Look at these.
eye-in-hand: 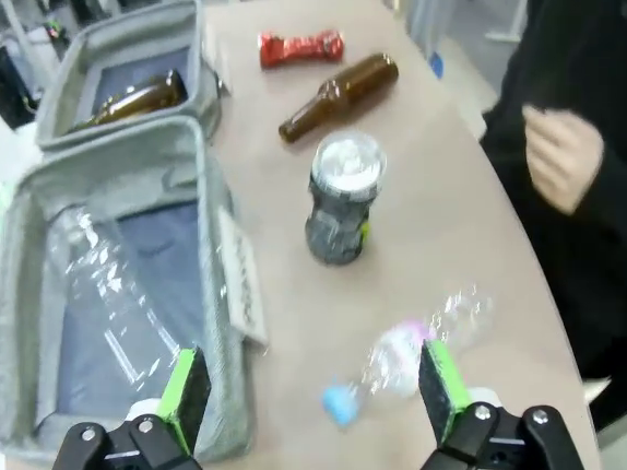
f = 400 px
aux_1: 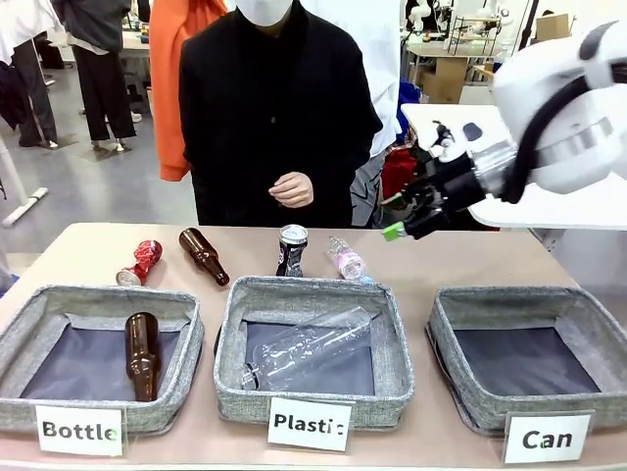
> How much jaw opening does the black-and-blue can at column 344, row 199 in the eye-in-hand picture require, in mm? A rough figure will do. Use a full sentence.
The width across the black-and-blue can at column 344, row 199 in the eye-in-hand picture works out to 49 mm.
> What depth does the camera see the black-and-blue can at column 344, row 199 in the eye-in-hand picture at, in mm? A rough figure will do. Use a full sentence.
The distance from the camera to the black-and-blue can at column 344, row 199 in the eye-in-hand picture is 287 mm.
